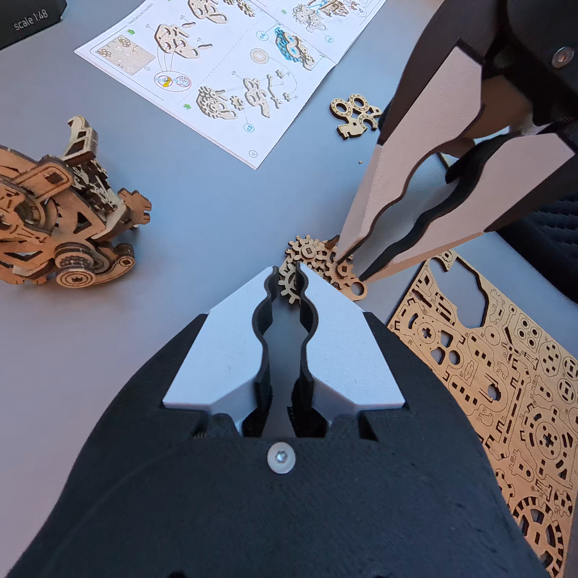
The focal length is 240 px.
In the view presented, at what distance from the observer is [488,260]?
214 mm

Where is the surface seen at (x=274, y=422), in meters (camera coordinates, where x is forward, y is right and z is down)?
(0.136, -0.008, 0.075)

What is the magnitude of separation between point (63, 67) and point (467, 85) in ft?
0.78

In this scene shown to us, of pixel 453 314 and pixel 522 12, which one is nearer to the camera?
pixel 522 12

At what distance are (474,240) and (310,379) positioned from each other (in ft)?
0.74

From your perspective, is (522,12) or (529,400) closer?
(522,12)

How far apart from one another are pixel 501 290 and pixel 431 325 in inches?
3.46

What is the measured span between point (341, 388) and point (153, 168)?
17.1cm

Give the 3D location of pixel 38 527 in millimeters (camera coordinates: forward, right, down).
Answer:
(102, -106, 100)

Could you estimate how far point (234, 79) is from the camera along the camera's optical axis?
0.19m

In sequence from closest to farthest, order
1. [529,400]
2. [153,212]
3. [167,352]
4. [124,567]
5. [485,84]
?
[124,567], [167,352], [485,84], [153,212], [529,400]

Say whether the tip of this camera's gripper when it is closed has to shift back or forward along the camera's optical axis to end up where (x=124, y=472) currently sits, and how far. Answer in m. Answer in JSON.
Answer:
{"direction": "back", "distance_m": 0.101}

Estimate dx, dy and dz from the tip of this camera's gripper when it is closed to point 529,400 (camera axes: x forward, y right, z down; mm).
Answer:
(31, 183, 99)

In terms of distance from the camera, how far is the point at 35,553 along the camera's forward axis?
4.2 centimetres

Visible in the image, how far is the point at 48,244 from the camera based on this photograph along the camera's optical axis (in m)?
0.10

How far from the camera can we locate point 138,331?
0.13 metres

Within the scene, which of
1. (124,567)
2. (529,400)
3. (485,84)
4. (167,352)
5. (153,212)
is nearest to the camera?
(124,567)

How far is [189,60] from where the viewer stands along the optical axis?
0.18m

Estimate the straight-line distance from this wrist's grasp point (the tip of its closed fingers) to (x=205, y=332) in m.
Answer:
0.08

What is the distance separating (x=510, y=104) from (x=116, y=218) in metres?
0.19

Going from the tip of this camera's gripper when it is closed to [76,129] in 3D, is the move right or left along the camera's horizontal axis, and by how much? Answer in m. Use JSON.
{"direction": "left", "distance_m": 0.096}

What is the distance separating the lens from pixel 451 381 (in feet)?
0.56

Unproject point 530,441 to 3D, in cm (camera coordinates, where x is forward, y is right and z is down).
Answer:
(17.4, 17.4, 11.0)

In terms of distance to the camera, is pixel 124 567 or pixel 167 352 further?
pixel 167 352

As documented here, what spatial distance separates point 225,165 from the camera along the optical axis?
171 millimetres

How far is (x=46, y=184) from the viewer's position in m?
0.09

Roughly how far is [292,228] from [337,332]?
0.10 metres
